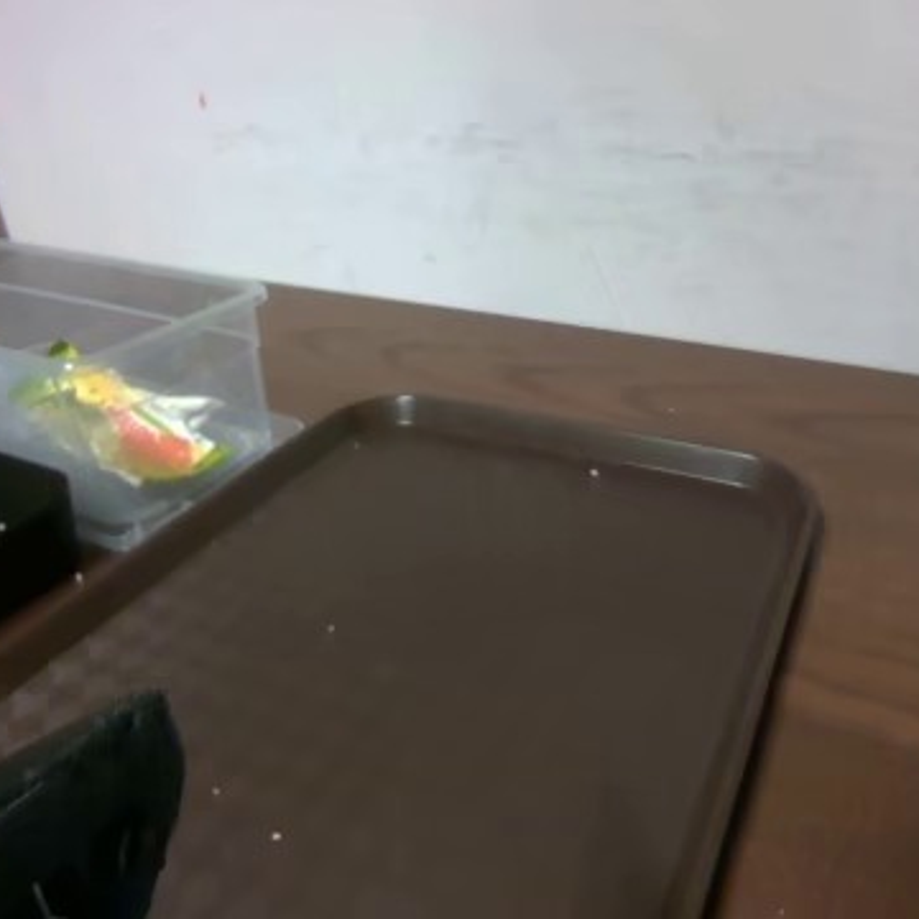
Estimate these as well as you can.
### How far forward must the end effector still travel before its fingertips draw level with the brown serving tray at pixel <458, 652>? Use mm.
210 millimetres

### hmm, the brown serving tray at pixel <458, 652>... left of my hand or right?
Left

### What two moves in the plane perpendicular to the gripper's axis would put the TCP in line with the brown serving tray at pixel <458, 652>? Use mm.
Left: 49 millimetres; down: 148 millimetres

